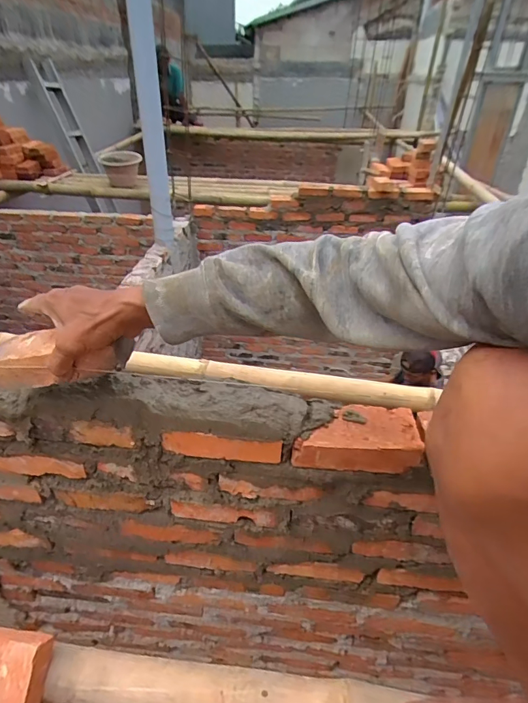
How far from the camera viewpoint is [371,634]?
2.651 ft

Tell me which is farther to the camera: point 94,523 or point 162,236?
point 162,236

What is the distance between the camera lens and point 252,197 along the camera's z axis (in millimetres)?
2782

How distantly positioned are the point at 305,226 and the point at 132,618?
212.1 centimetres

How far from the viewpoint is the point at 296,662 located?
933 mm

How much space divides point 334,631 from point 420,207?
7.079ft

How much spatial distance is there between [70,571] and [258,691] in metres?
0.427

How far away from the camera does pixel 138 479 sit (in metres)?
0.583

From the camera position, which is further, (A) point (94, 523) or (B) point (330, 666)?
(B) point (330, 666)

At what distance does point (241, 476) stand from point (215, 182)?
253.4 centimetres

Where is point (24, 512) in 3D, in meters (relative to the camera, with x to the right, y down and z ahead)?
(-0.381, 0.255, 0.653)

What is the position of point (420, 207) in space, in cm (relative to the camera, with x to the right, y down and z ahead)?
(87.7, -81.0, 232.6)

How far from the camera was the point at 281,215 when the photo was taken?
2393 mm

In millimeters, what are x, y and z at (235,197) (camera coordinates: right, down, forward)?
(-196, -1040, 2766)

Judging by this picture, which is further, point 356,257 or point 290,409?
point 290,409

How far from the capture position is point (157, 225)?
6.919 ft

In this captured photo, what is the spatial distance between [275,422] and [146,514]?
0.265 m

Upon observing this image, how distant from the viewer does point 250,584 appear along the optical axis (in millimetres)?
715

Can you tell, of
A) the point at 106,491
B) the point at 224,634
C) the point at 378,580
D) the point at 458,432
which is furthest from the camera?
the point at 224,634

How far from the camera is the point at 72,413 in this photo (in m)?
0.527

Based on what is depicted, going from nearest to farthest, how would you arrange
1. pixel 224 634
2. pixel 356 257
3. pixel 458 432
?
pixel 458 432
pixel 356 257
pixel 224 634

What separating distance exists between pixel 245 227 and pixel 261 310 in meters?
2.215

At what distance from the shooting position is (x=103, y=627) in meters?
0.891
